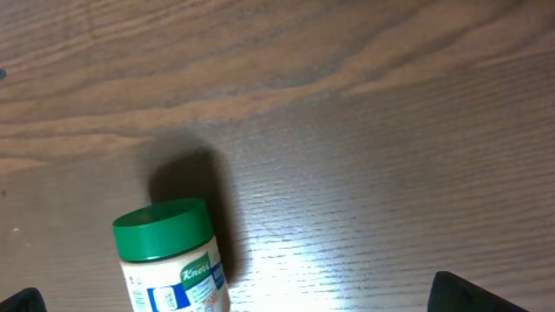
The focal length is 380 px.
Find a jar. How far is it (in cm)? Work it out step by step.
Location: (172, 274)
Opposite edges: (127, 285), (220, 260)
Span in the image = √((220 − 127)² + (285 − 260)²) = 96 px
Actual span ≈ 6.2 cm
Distance = focal length × actual span ÷ span in the image = 380 × 6.2 ÷ 96 = 24.5 cm
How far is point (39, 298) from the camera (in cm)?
9.4
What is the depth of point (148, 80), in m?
0.279
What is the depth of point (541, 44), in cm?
21.0
